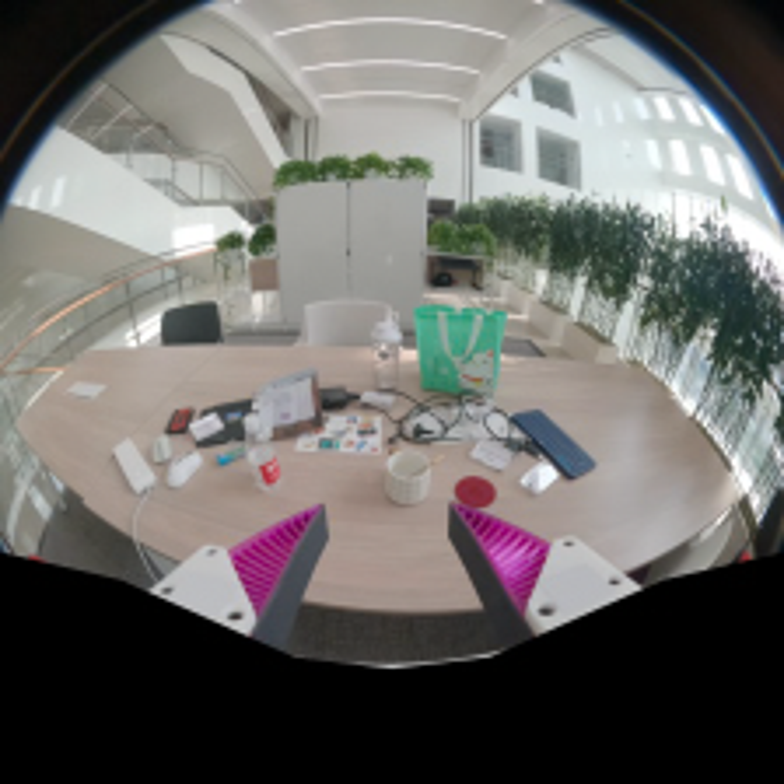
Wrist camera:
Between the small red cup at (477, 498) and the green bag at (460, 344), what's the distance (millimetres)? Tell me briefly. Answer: Straight-line distance, the small red cup at (477, 498) to the green bag at (460, 344): 443 mm.
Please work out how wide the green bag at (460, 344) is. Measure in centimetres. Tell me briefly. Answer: Width-wise, the green bag at (460, 344) comes in at 23.8 cm.
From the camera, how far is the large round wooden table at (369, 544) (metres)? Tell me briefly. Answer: The large round wooden table at (369, 544) appears at a camera distance of 0.498 m.
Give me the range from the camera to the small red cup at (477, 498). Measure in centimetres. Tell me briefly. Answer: The camera is separated from the small red cup at (477, 498) by 58.9 cm.
